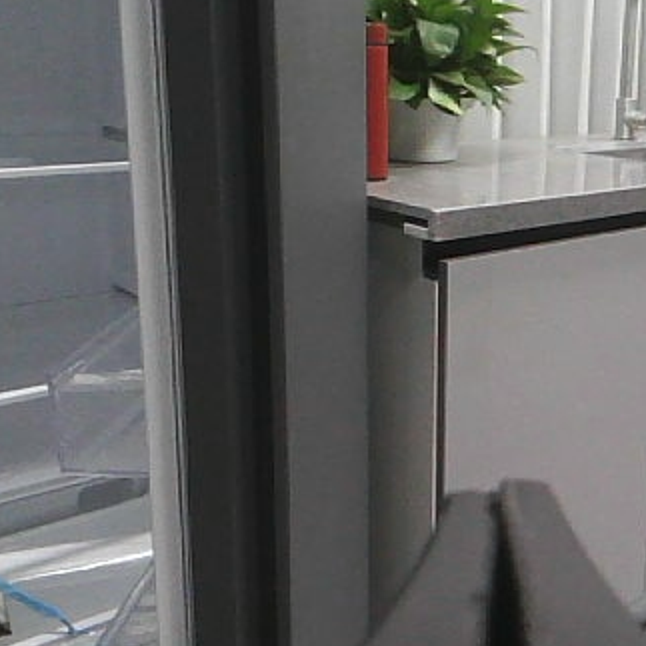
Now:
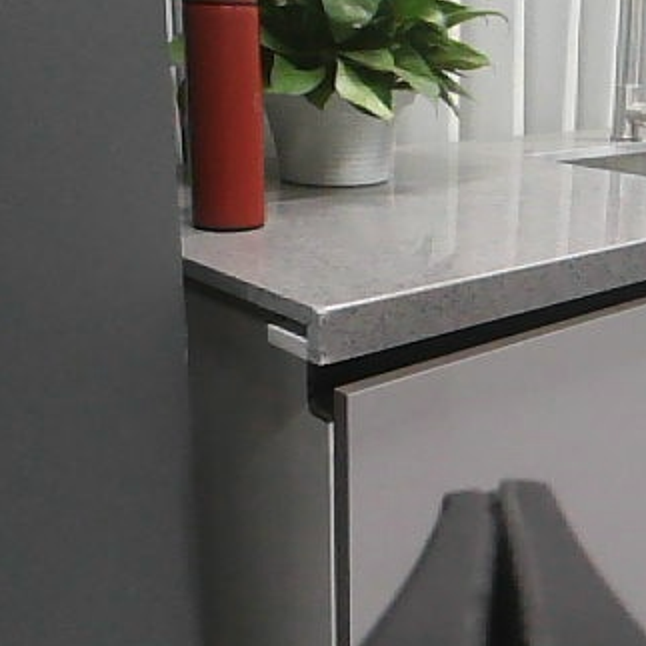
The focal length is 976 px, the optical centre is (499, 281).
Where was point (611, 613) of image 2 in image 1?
on the gripper
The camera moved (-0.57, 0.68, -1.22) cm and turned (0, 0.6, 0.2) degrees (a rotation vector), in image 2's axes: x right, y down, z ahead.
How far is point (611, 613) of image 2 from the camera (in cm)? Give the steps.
Match in image 1: it moves with the camera, so can't triangulate
Estimated depth ≈ 8.5 cm
